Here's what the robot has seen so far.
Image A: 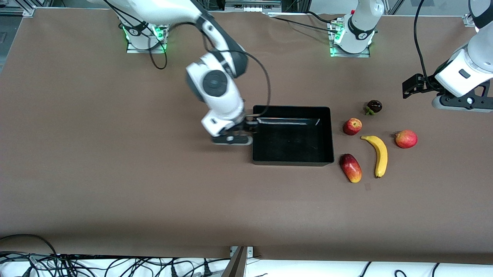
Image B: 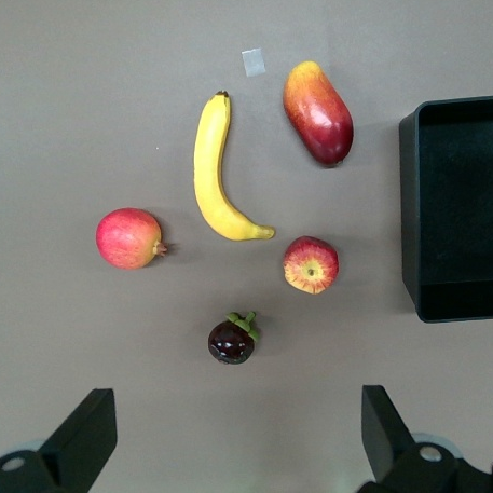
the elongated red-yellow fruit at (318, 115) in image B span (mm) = 115
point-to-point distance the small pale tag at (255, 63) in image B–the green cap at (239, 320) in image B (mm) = 328
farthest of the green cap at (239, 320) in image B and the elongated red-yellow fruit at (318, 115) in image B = green cap
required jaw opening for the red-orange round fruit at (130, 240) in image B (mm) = 79
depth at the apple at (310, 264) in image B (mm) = 500
